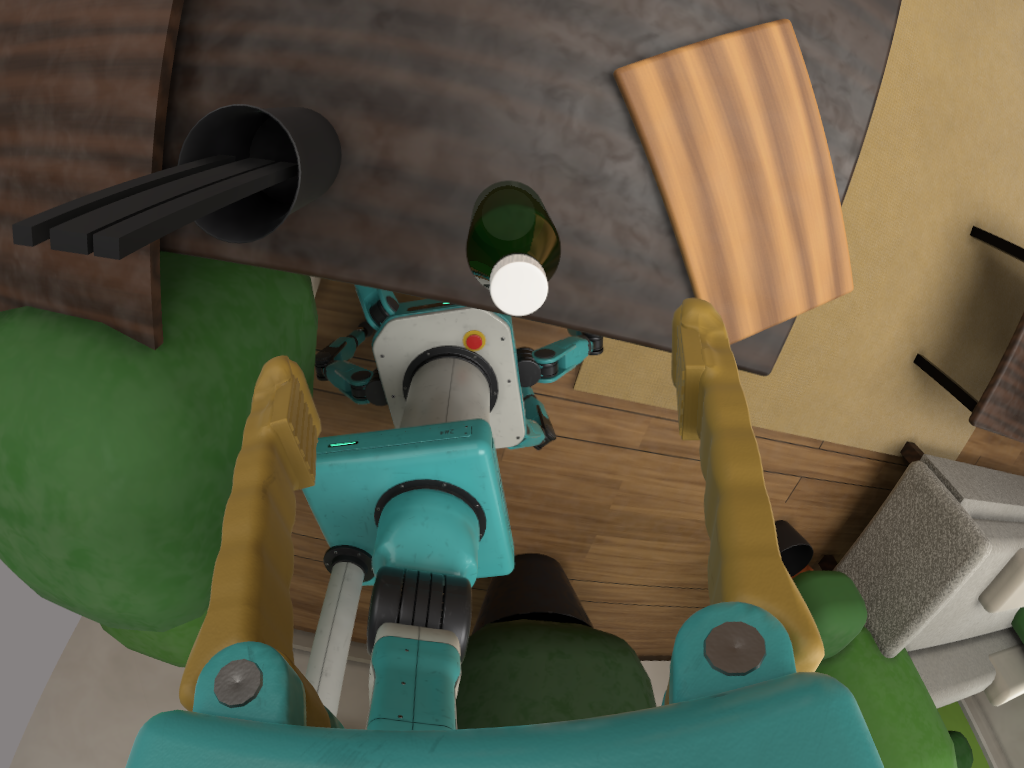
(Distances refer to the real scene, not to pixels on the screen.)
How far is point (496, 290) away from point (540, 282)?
0.026 m

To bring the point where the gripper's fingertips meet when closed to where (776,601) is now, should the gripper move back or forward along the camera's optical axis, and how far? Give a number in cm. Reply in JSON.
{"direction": "back", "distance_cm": 10.5}

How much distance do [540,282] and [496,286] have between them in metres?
0.025

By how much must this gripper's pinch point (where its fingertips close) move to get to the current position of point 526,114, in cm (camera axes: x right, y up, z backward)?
(2.2, 24.4, -26.6)

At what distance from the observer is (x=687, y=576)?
6.942ft

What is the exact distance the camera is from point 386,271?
0.515 meters

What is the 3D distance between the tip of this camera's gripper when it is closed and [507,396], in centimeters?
96.2

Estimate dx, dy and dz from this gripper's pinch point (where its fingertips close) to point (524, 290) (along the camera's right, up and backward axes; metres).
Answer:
(0.016, 0.048, -0.124)

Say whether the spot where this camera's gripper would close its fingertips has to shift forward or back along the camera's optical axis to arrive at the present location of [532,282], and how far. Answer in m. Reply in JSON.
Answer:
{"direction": "forward", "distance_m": 0.122}

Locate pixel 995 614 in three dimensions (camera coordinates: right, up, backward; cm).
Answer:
(235.5, -112.3, -159.8)

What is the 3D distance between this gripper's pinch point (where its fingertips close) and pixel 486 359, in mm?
917

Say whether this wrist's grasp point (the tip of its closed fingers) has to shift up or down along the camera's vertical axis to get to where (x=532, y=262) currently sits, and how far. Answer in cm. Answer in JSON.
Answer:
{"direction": "up", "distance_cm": 6.4}

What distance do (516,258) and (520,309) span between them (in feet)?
0.099

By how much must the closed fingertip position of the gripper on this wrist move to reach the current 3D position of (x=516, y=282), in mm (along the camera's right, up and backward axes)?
(11, 53, -122)

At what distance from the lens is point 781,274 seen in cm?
51.1

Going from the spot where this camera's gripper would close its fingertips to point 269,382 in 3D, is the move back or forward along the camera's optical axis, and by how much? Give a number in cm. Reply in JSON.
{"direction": "back", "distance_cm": 1.9}

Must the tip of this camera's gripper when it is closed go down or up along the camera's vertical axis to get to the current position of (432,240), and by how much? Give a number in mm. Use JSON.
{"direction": "up", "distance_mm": 136}

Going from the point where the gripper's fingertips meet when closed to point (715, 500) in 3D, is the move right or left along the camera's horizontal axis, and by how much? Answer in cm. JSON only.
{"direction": "right", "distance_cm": 5.1}

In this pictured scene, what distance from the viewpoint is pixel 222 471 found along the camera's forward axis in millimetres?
568

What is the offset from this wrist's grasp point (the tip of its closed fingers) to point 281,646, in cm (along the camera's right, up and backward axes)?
(-3.8, -5.9, 8.7)
